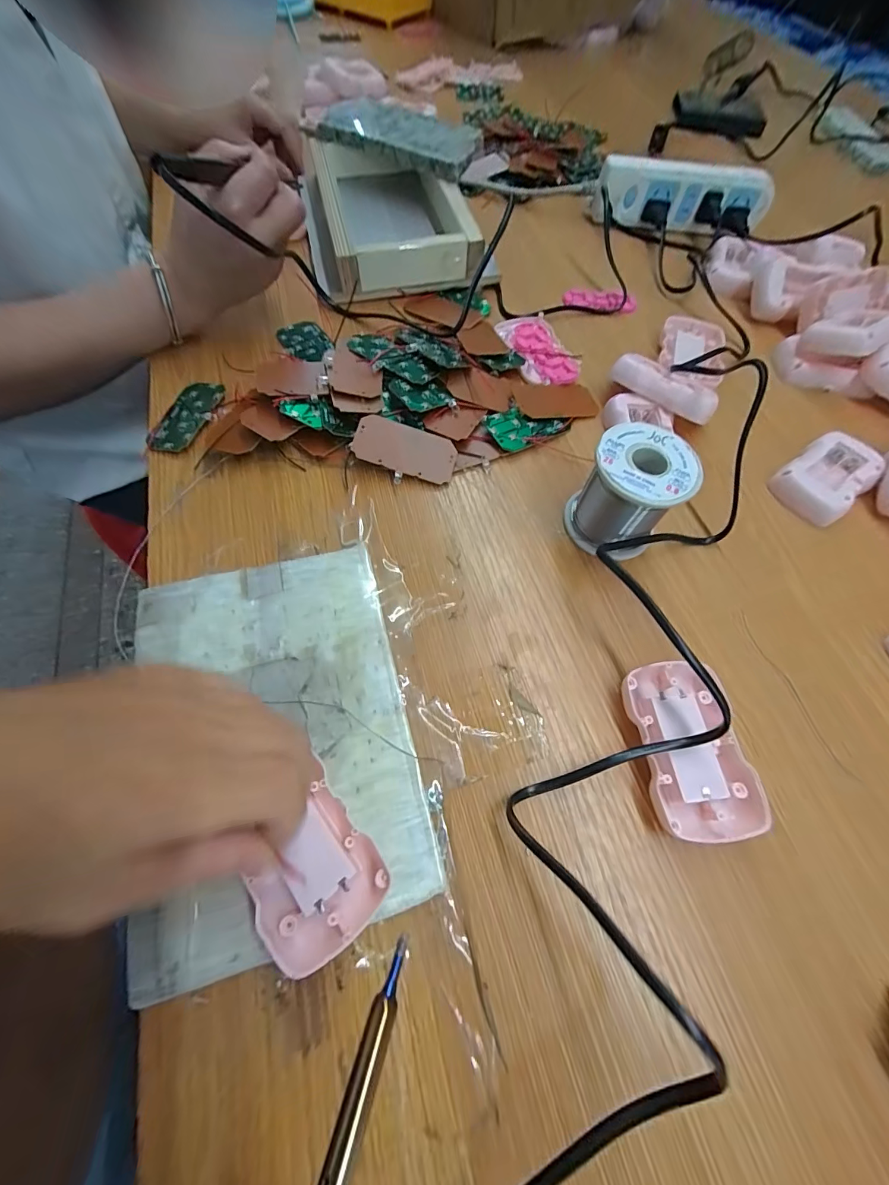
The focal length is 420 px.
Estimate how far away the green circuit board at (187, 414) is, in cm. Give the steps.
Edge pixels: (213, 383), (160, 453)
True span ≈ 6.7 cm
Apparent span = √((213 − 160)² + (453 − 383)²) = 88 px
Distance from the camera = focal length × true span / apparent span = 420 × 6.7 / 88 = 32.0 cm
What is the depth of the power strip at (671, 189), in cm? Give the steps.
Edge pixels: (596, 188), (771, 205)
True span ≈ 19.9 cm
Apparent span = √((771 − 596)² + (205 − 188)²) = 176 px
Distance from the camera = focal length × true span / apparent span = 420 × 19.9 / 176 = 47.5 cm
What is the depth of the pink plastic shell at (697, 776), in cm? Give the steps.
Edge pixels: (664, 661), (725, 844)
True span ≈ 10.4 cm
Apparent span = √((725 − 664)² + (844 − 661)²) = 193 px
Distance from the camera = focal length × true span / apparent span = 420 × 10.4 / 193 = 22.6 cm
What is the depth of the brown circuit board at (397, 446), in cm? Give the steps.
Edge pixels: (354, 434), (454, 468)
True span ≈ 7.8 cm
Apparent span = √((454 − 354)² + (468 − 434)²) = 106 px
Distance from the camera = focal length × true span / apparent span = 420 × 7.8 / 106 = 30.9 cm
